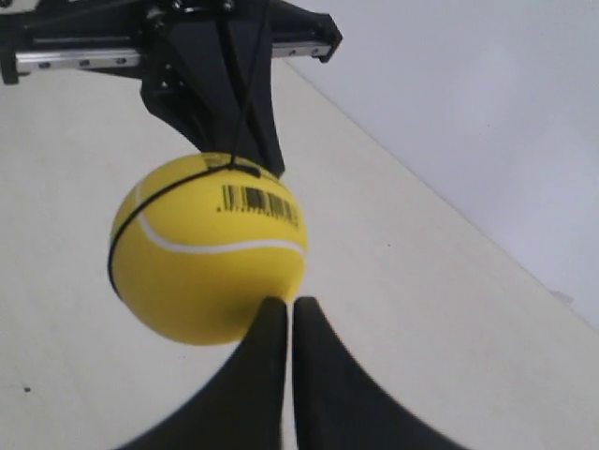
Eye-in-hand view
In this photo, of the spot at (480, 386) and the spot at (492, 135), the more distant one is the spot at (492, 135).
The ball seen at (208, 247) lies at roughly 11.3 cm from the camera.
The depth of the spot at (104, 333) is 34.4 cm.
